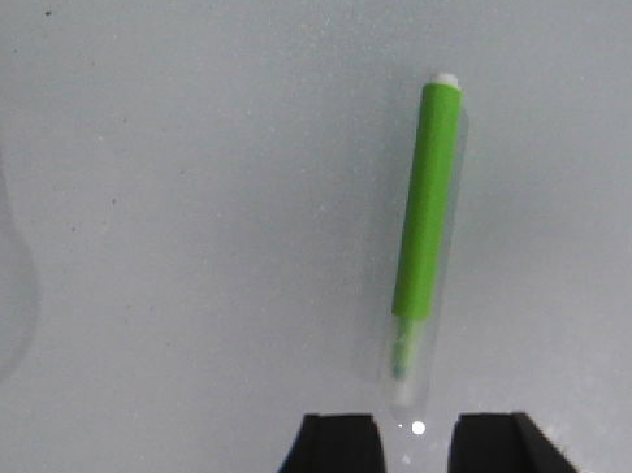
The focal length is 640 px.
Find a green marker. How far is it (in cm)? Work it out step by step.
Pixel: (433, 161)
Opposite edges: (403, 225), (442, 230)
Apparent size = sqrt((442 - 403)**2 + (230 - 225)**2) = 39 px
Actual size ~ 1.6 cm
Depth = focal length * actual size / apparent size = 640 * 1.6 / 39 = 26.3 cm
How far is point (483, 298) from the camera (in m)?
0.271
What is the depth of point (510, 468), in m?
0.097
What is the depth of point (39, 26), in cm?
28.9
